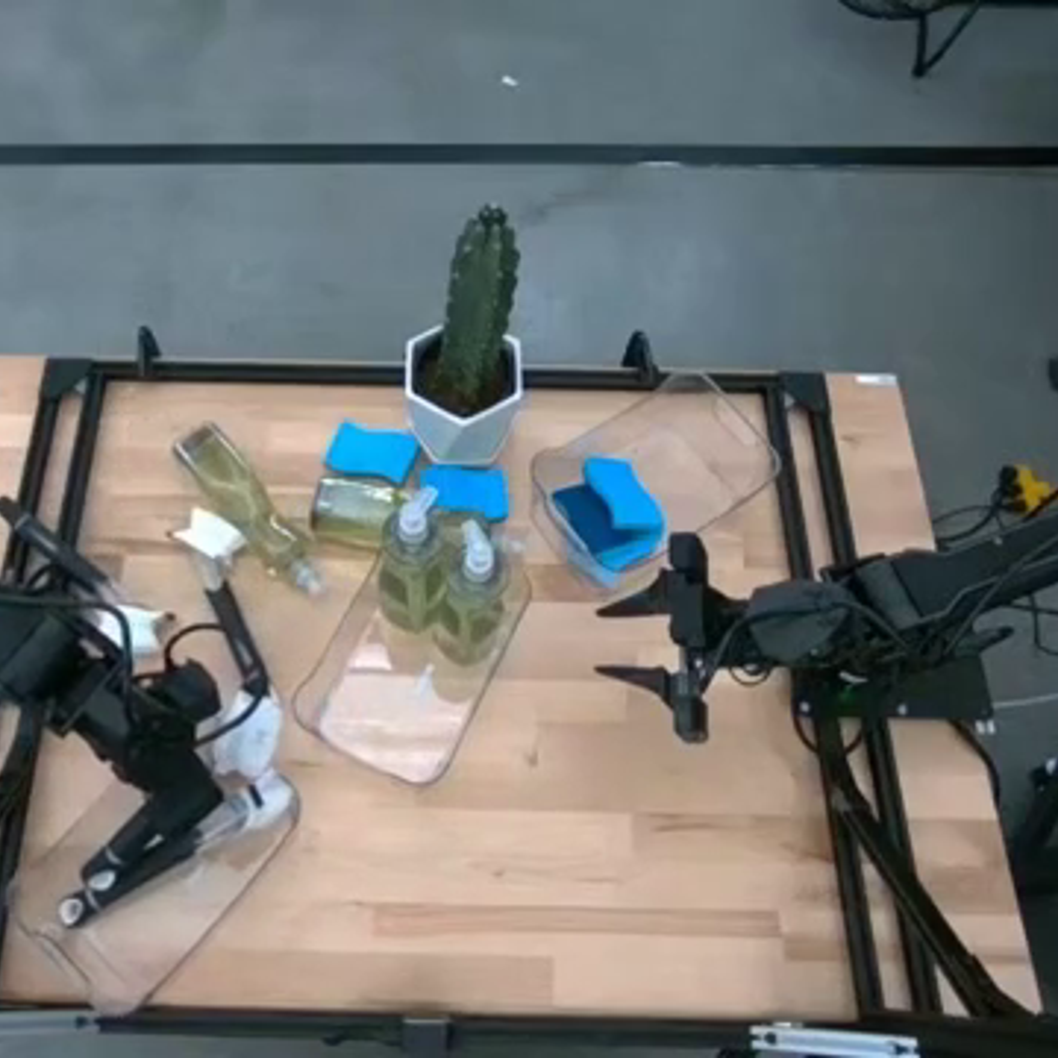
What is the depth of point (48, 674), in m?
0.712
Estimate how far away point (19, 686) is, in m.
0.700
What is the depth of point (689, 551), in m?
0.848
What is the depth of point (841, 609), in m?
0.705
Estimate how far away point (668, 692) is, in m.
0.824
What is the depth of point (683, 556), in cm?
84.8
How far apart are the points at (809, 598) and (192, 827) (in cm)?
53.6
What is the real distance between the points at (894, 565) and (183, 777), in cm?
62.0
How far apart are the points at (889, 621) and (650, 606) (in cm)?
20.4
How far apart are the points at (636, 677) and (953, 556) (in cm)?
27.6
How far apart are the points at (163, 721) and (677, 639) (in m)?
0.420
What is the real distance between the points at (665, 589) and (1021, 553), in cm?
27.9
